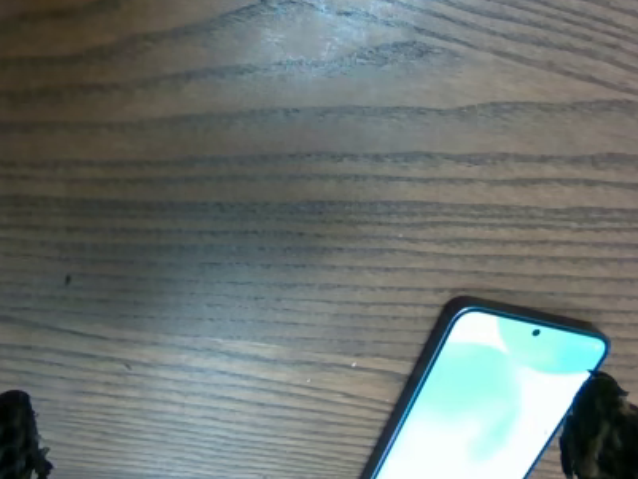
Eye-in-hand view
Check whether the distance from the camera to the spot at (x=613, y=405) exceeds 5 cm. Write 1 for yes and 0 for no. 1
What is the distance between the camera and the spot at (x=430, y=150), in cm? About 18.1 cm.
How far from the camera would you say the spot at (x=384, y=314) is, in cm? About 20.5 cm.
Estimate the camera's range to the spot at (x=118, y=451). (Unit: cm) About 21.0 cm.
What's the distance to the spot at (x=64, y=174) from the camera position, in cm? About 16.0 cm.
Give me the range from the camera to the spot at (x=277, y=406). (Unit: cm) About 21.5 cm.
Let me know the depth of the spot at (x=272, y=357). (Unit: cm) About 20.4 cm.
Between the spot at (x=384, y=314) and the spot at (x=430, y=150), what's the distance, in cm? About 6.6 cm.
